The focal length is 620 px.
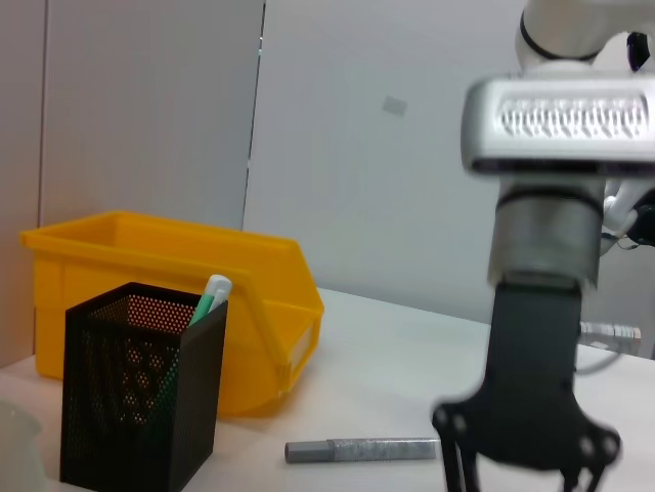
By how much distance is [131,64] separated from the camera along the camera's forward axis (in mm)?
613

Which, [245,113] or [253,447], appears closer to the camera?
[253,447]

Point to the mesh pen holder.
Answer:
(137,388)

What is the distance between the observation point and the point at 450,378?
0.625 metres

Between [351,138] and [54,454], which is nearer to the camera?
[54,454]

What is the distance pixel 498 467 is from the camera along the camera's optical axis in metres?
0.470

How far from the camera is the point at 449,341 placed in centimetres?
73.0

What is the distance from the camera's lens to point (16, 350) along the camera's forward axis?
0.541 m

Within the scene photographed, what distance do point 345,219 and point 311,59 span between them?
0.739ft

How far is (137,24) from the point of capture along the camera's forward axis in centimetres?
61.1

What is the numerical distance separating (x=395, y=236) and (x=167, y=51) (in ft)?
1.281

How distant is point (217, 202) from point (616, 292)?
197.1cm

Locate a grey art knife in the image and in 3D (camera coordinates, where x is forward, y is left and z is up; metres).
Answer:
(359, 449), at (0.450, -0.028, -0.144)

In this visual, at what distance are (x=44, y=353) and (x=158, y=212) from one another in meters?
0.237

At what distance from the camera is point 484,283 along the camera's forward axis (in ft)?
2.815

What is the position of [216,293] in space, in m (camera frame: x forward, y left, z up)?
(0.400, 0.066, -0.029)

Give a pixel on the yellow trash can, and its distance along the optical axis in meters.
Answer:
(154, 267), 0.464 meters

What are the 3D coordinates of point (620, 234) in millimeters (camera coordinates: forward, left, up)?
(1825, -871, 42)

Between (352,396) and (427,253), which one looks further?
(427,253)

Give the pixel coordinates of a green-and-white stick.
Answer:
(212, 297)

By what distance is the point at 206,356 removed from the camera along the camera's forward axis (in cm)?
39.1
